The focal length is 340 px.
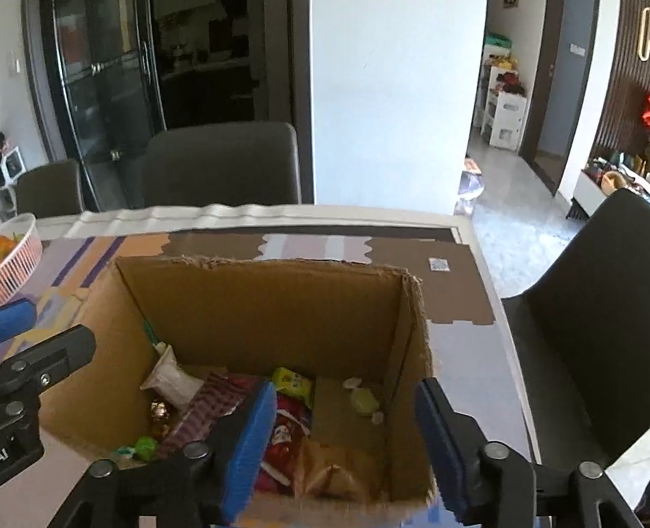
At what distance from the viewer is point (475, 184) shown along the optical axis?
5.624 ft

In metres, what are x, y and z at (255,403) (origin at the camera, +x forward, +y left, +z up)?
(0.095, 0.022, -0.042)

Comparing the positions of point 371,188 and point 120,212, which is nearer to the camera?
point 120,212

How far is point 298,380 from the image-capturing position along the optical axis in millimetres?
285

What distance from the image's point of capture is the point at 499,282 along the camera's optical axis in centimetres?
148.5

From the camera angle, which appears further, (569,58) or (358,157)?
(569,58)

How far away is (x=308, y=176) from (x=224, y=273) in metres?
1.164

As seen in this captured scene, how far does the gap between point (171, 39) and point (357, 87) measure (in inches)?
119.87

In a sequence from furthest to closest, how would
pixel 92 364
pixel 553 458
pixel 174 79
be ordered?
pixel 174 79, pixel 553 458, pixel 92 364

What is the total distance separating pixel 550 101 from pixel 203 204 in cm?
330.5

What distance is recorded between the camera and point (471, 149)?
2.864 m

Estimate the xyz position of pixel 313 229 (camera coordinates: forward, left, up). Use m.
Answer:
(0.523, 0.018, 0.054)

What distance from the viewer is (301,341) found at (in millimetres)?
266

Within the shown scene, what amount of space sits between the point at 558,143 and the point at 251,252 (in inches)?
130.15

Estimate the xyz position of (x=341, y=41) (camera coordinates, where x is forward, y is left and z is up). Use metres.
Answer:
(0.985, -0.043, 0.773)

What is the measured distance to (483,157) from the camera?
2.751 m

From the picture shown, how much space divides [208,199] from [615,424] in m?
0.907

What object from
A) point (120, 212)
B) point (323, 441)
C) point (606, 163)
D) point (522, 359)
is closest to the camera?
point (323, 441)

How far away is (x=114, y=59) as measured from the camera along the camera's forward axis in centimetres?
115.6

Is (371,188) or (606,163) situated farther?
(606,163)

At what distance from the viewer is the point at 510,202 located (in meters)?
2.098

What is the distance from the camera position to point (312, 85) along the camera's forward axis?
1.104m

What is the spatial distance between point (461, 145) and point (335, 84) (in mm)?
527
